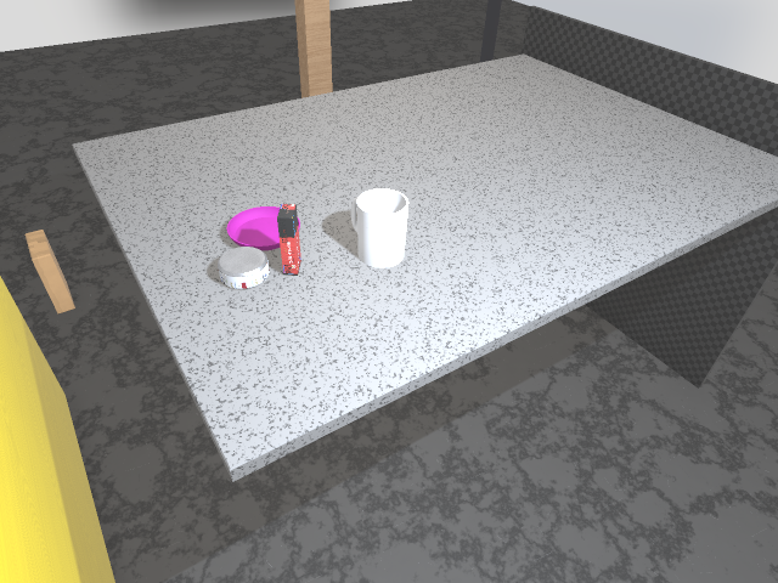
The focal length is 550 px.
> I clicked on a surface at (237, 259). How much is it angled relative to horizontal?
Roughly 0°
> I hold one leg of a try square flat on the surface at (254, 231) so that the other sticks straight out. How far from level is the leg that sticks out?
Roughly 90°
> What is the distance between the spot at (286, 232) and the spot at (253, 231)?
Roughly 7 inches
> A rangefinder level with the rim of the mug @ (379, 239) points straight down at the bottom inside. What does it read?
Roughly 4 inches
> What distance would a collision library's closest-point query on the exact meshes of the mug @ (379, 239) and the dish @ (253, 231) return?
Roughly 4 inches
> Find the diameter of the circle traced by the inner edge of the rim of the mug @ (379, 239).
Roughly 3 inches
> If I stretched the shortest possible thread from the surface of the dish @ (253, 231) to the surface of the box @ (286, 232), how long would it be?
Roughly 1 inch
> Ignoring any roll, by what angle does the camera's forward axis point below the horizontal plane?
Roughly 40°
